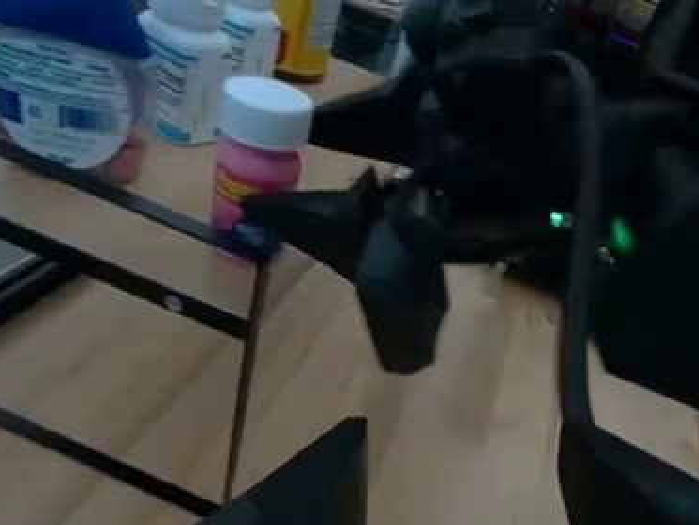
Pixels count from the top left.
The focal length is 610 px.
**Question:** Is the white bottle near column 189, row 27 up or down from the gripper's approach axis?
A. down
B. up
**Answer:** B

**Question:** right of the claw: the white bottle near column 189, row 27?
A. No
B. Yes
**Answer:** A

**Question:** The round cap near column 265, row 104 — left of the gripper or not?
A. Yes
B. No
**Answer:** A

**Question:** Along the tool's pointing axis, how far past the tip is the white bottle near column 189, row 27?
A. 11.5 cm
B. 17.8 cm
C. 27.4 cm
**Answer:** C

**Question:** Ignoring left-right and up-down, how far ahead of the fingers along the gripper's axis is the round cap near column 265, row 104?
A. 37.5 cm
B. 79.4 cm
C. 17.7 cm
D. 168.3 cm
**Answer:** C

